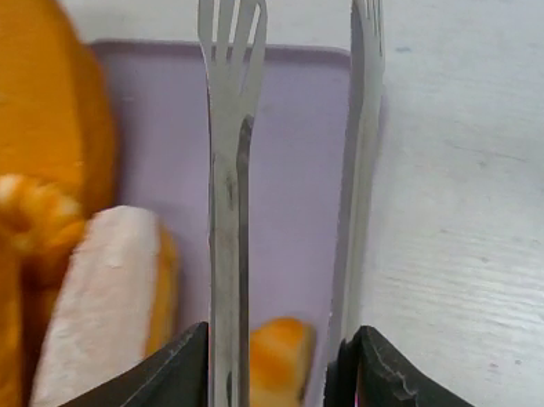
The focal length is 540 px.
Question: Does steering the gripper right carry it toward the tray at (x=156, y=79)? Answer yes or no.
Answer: no

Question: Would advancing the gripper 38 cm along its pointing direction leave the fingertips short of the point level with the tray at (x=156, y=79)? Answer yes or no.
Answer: no

